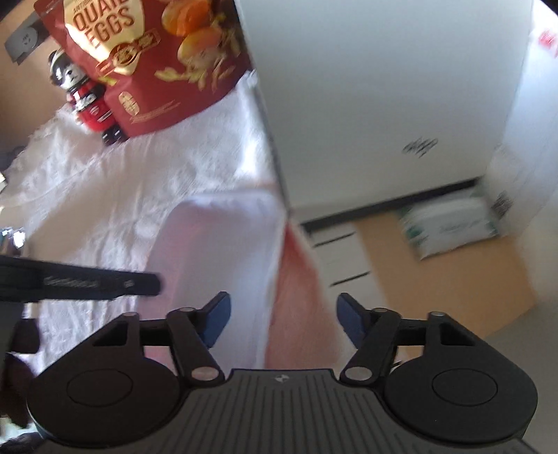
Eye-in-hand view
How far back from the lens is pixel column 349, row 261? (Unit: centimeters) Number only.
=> 21.3
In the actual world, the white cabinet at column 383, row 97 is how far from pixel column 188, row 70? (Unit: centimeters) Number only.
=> 33.7
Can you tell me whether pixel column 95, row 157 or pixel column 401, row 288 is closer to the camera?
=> pixel column 401, row 288
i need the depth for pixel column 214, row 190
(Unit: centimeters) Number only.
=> 27.7
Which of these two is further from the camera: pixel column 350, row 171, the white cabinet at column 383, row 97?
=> pixel column 350, row 171
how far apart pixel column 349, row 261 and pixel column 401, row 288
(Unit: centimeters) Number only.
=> 4.9
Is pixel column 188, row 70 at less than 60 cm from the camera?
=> Yes
